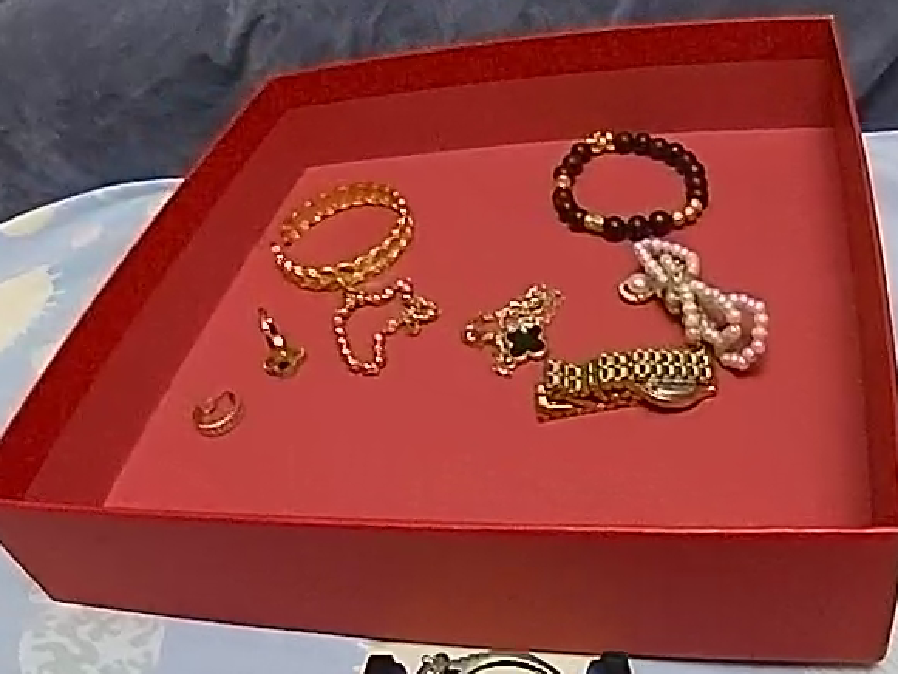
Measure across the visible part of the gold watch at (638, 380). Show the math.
Physical size ≈ 5.0 cm
Opposite edges: (537, 387), (714, 376)
Apparent size = √((714 - 537)² + (387 - 376)²) = 177 px
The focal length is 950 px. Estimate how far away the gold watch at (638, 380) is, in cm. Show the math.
Depth = focal length · physical size / apparent size = 950 · 5.0 / 177 = 26.8 cm
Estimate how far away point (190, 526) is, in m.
0.212
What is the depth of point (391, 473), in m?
0.277
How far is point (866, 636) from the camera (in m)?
0.189
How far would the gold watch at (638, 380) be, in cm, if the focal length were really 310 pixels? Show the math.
Depth = focal length · physical size / apparent size = 310 · 5.0 / 177 = 8.8 cm
